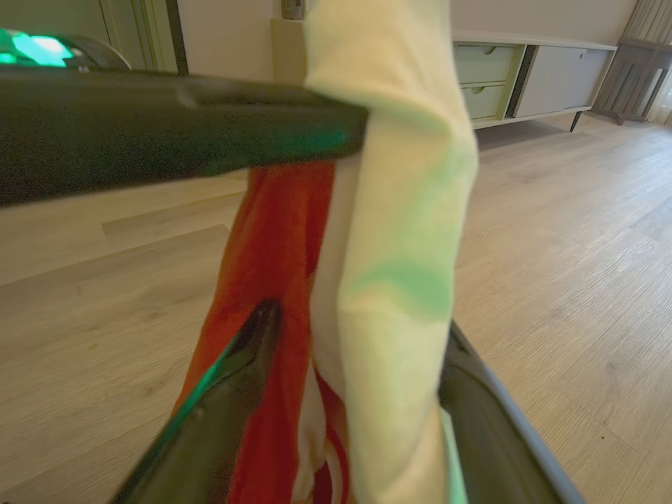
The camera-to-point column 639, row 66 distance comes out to 2.52 metres.
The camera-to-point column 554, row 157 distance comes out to 1.80 metres.
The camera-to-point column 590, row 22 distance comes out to 2.31 metres.
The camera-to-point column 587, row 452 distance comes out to 0.57 metres.
